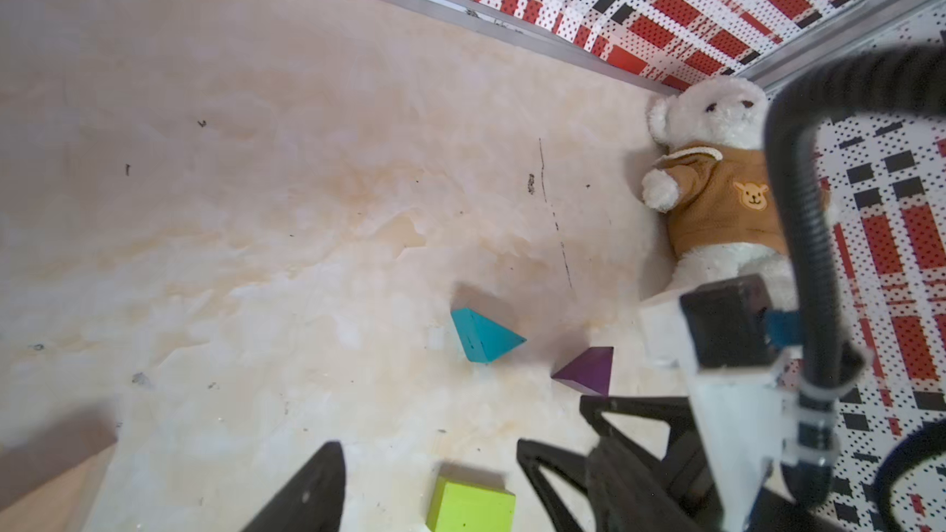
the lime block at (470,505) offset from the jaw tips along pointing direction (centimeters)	9.0
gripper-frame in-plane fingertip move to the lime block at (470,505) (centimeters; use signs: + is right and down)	[0.3, 16.9]
